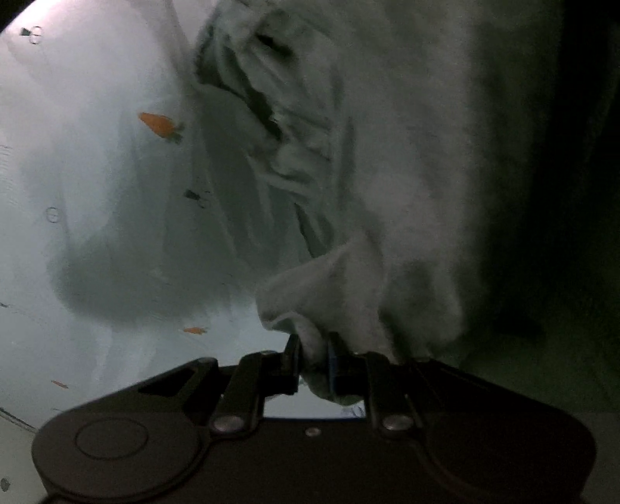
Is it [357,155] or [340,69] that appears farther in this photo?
[357,155]

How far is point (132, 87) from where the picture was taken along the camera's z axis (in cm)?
25.4

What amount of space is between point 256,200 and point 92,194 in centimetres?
27.5

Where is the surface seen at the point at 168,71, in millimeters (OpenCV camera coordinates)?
(-186, -247, 264)

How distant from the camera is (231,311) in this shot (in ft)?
1.996

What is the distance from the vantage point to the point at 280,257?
577 mm

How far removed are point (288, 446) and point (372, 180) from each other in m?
0.111

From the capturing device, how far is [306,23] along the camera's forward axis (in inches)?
4.24

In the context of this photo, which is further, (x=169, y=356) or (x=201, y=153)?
(x=169, y=356)

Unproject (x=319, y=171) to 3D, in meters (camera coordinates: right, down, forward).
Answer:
(0.002, -0.069, 0.201)

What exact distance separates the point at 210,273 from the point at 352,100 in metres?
0.467

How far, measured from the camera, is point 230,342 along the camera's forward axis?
671 millimetres

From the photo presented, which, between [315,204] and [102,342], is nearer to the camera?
[315,204]

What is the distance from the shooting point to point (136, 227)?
385 mm

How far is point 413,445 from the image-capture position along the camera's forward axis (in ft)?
0.156

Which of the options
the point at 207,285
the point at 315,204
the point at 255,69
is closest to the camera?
the point at 255,69

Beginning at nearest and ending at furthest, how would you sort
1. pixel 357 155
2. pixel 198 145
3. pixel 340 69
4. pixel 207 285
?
pixel 340 69 → pixel 357 155 → pixel 198 145 → pixel 207 285

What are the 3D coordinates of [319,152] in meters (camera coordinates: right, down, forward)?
(0.002, -0.078, 0.185)

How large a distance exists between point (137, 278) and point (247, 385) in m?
0.480

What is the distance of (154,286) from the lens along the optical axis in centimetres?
47.1

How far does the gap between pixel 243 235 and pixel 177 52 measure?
32.6 centimetres

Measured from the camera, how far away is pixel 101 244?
37.6 centimetres

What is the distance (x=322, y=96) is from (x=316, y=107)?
0.054ft
